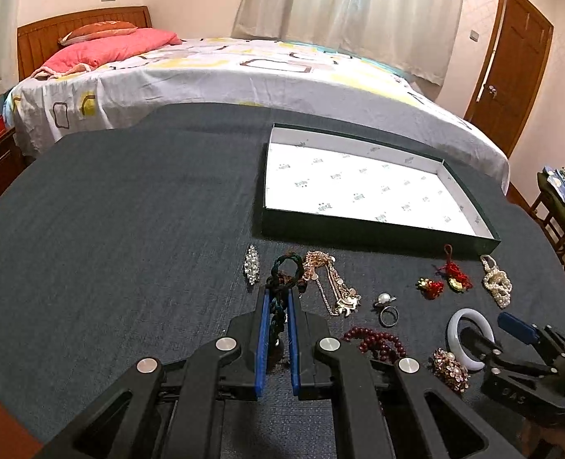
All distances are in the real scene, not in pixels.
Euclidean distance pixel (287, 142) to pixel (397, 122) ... 14.0 in
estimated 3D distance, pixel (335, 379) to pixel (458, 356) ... 7.5 in
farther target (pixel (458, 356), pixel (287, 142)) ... pixel (287, 142)
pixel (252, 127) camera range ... 17.6 in
